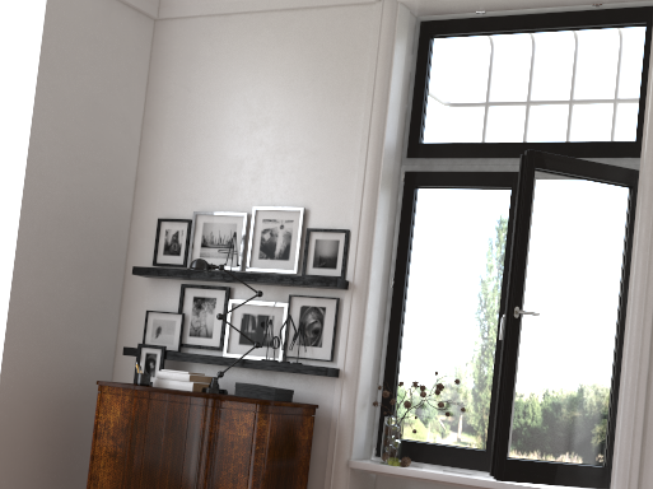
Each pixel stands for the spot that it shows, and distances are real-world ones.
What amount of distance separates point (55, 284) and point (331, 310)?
1731 mm

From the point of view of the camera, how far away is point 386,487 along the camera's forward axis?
22.4ft

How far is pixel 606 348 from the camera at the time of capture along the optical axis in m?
6.09

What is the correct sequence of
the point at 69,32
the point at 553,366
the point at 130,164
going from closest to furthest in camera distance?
the point at 553,366 → the point at 69,32 → the point at 130,164

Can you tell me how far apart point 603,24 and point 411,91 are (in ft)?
4.00

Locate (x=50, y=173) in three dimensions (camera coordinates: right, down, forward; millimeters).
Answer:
(-1681, -427, 6927)

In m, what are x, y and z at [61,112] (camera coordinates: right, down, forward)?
(-1.62, -0.80, 7.00)

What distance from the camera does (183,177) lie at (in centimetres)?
745

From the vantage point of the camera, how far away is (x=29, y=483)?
6830 millimetres

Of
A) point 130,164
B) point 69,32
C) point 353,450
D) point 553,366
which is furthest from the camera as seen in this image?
point 130,164

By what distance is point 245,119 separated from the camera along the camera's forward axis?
7.28 meters

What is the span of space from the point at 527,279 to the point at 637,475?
1157mm

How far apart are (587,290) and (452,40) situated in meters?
1.86

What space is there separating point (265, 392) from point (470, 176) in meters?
1.77

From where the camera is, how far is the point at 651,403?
227 inches

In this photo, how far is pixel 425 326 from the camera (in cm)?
676

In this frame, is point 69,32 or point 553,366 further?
point 69,32

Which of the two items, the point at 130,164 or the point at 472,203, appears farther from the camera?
the point at 130,164

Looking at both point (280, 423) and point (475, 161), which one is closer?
point (280, 423)

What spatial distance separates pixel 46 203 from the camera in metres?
6.90

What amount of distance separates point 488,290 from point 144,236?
237 cm

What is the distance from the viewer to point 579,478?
5949 mm

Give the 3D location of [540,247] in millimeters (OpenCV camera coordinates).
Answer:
(1137, 18, 6002)
